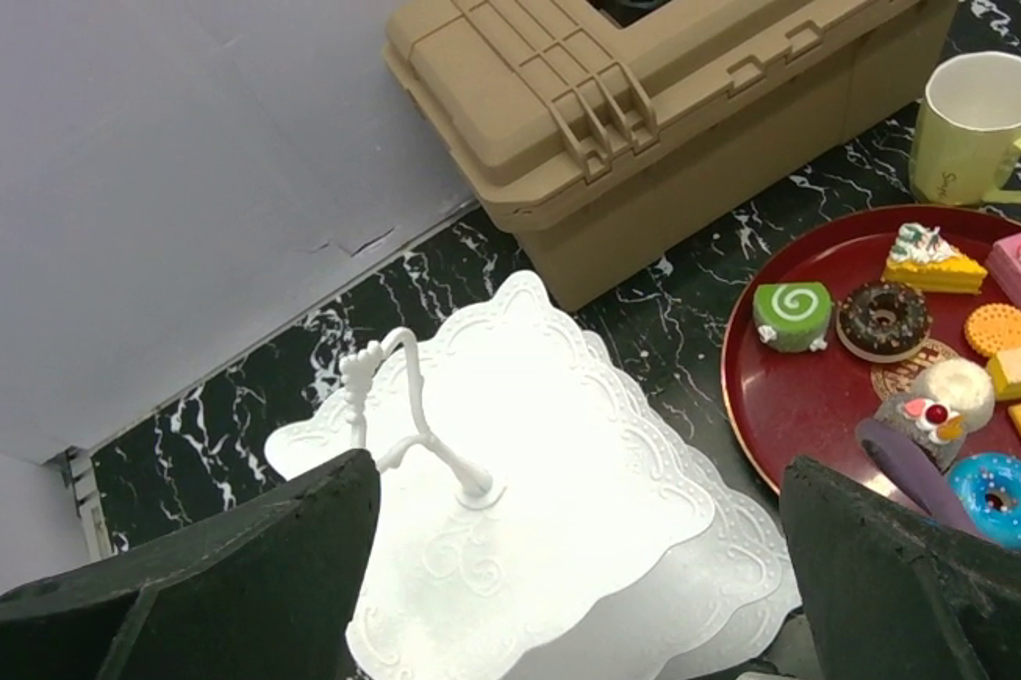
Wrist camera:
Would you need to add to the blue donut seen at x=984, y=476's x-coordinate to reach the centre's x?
No.
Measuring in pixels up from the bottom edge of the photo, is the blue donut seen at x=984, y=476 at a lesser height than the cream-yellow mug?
Yes.
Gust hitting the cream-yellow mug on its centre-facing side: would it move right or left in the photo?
Right.
